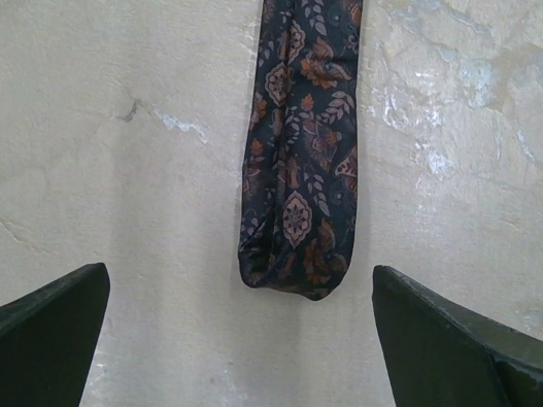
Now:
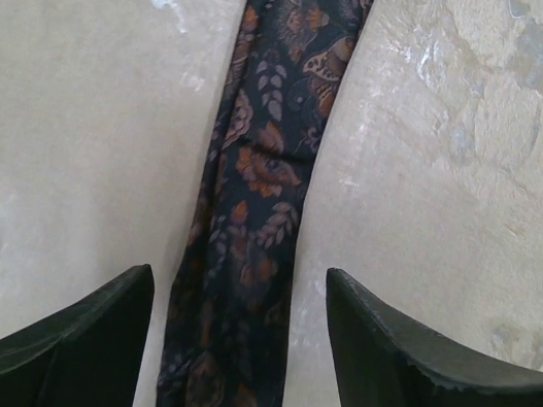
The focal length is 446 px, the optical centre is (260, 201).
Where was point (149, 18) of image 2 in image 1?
[181, 139]
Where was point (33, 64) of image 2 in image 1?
[112, 191]
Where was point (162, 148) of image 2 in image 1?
[209, 226]
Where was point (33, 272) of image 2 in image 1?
[137, 340]
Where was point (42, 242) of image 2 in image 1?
[140, 315]
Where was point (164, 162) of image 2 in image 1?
[213, 236]
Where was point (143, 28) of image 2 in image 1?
[179, 147]
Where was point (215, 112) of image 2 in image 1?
[241, 191]
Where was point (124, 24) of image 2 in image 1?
[165, 148]
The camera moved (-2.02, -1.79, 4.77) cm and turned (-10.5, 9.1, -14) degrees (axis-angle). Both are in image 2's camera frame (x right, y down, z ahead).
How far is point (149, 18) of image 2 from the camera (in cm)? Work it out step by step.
Match in image 1: (181, 139)
Lens distortion: small
Without the rotation = (181, 139) rotated by (10.5, -9.1, 14) degrees = (130, 20)
Parallax in x = 130 - 149 = -19 px
Pixels from centre = 130 - 260 = -130 px
Depth = (focal length * move right - pixels from centre * move ahead) / parallax = (446 * (-2.02) - (-130) * 4.77) / (-19) = (-900.92 - (-620.1)) / (-19) = -280.82 / (-19) = 14.8 cm
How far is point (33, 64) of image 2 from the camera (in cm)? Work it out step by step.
Match in image 1: (112, 191)
Lens distortion: small
Without the rotation = (112, 191) rotated by (10.5, -9.1, 14) degrees = (41, 56)
Parallax in x = 41 - 33 = 8 px, too small to triangulate
Estimated depth ~ 14.9 cm
